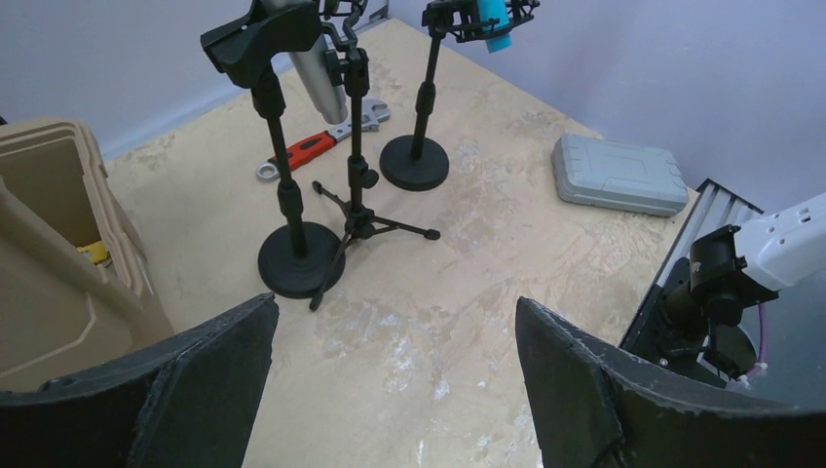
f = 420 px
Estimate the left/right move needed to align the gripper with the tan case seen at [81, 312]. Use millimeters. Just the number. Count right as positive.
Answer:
-174
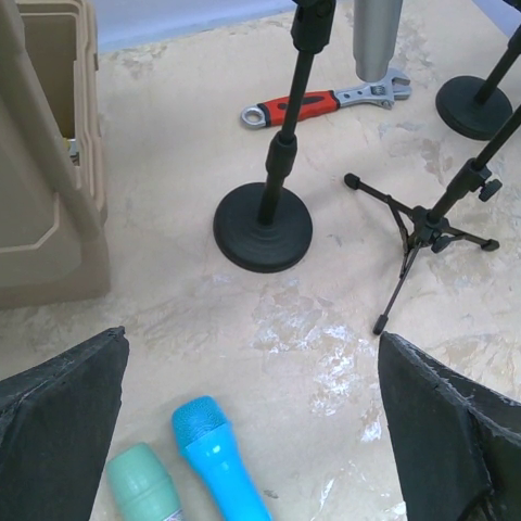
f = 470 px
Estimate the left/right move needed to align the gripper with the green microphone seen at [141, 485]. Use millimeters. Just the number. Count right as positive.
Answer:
-97
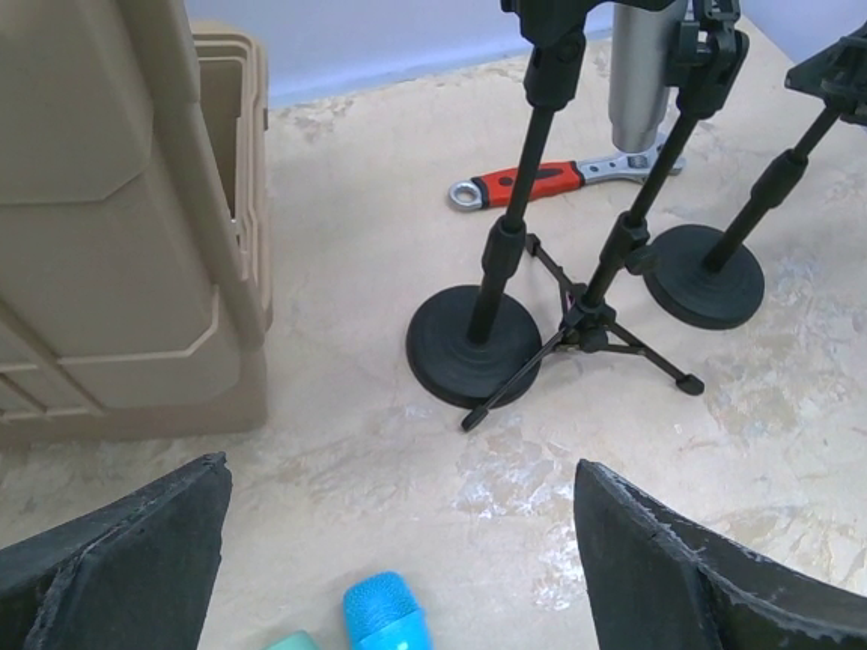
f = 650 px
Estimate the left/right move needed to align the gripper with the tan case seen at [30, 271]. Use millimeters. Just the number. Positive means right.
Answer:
-102
